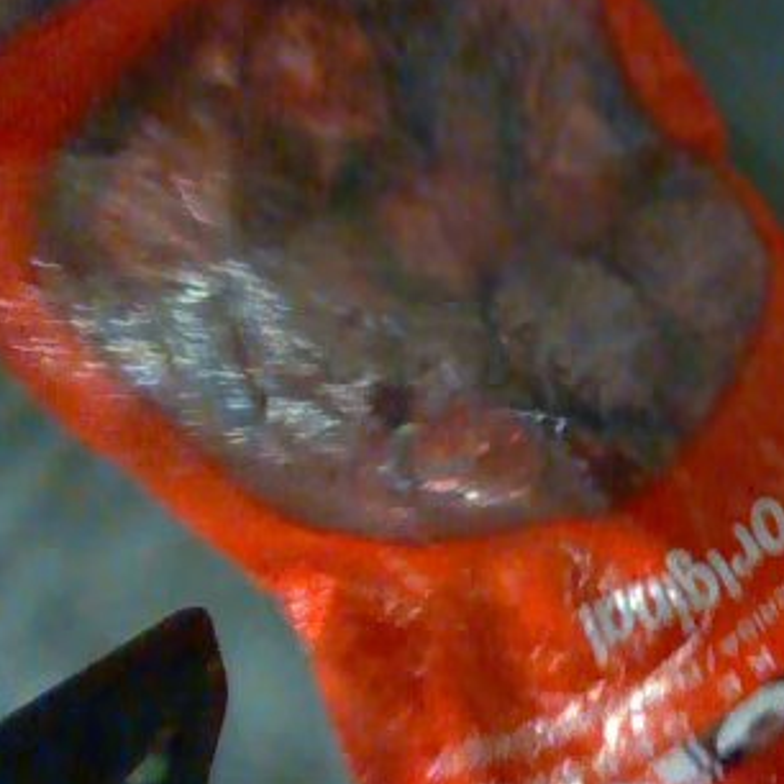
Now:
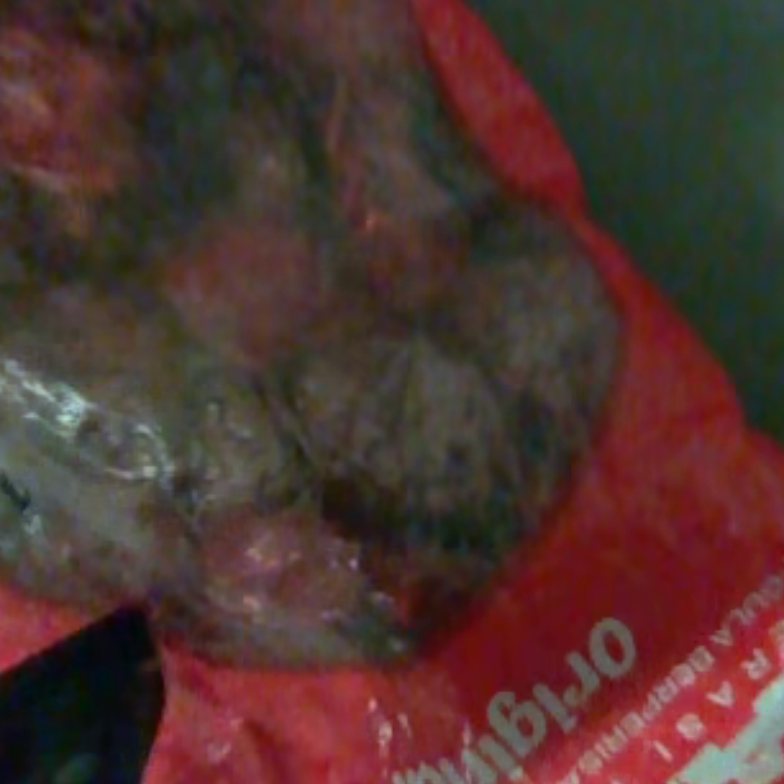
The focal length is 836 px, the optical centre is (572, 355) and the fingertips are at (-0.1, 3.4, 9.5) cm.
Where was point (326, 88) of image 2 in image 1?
[521, 55]
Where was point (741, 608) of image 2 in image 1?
out of view
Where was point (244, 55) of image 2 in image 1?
[456, 27]
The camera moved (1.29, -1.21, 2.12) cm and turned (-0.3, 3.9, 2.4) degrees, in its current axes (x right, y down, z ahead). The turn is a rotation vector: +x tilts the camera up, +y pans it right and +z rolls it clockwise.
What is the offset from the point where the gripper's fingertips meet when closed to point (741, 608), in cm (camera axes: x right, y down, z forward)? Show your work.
In image 1: out of view, so can't triangulate
Estimated depth ~ 9.0 cm
Right of the camera = (x - centre x) * depth / focal length = (741 - 572) * 9.0 / 836 = 1.8 cm
Down from the camera = (y - centre y) * depth / focal length = (608 - 355) * 9.0 / 836 = 2.7 cm
Offset = (right, down, depth) - fingertips = (1.8, 2.7, 9.0) - (-0.1, 3.4, 9.5) = (1.9, -0.7, -0.5) cm
Would the fingertips close on that exact spot? yes
